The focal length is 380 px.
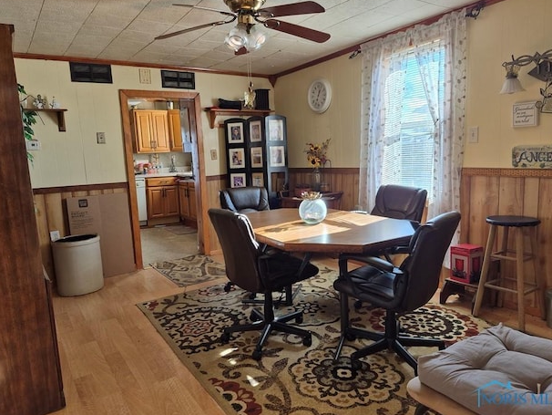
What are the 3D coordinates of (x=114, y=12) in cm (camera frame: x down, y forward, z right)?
(-147, 286, -122)

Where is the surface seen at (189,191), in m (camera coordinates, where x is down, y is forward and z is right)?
(-0.28, 6.92, -1.59)

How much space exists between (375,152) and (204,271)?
7.59 ft

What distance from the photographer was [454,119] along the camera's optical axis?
3.19m

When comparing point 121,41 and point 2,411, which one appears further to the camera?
point 121,41

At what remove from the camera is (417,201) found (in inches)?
124

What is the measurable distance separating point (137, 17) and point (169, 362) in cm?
258

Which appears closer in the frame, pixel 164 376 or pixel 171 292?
pixel 164 376

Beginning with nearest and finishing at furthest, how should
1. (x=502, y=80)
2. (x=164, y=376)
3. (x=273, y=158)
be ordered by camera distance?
(x=164, y=376) → (x=502, y=80) → (x=273, y=158)

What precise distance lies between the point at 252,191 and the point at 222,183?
4.31 ft

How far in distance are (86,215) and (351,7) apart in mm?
3403

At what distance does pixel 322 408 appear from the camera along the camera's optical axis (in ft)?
6.28

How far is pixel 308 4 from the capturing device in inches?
86.3

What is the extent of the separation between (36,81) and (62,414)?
11.0ft

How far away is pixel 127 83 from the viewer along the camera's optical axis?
14.5ft

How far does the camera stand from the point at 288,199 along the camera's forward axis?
15.7ft

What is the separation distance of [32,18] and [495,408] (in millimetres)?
3716

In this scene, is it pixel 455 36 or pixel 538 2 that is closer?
pixel 538 2

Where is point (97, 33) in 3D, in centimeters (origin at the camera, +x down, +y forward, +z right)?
(-152, 331, -156)

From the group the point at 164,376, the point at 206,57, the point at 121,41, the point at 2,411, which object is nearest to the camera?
the point at 2,411

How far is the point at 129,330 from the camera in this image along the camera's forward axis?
291cm

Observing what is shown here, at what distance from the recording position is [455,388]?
133 cm

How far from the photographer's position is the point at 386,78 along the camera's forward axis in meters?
3.79
